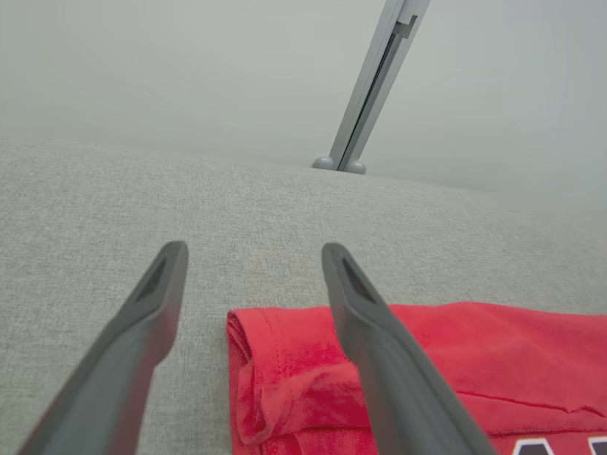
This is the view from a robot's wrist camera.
The z-distance from the camera to pixel 503,146 is 76.4 centimeters.
The camera sees pixel 144,367 at a depth of 6.9 centimeters.
The z-distance from the camera to pixel 247,408 is 15.2 centimeters.
Along the camera's viewing axis, pixel 197,337 is 18.4 centimeters out.
The real-world distance between pixel 22,59 and pixel 460,120 is approximately 74.9 centimeters.
The estimated depth of pixel 460,120 from the camera is 70.9 centimeters.
The range from the camera to pixel 485,131 is 73.4 centimeters.
